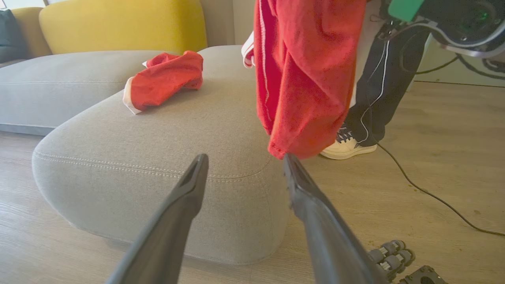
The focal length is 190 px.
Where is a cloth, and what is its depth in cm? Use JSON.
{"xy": [172, 73], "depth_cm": 44.4}
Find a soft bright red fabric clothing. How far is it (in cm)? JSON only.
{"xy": [307, 30], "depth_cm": 13.5}
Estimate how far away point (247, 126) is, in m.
0.387
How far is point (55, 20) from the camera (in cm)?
115.8
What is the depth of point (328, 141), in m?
0.198
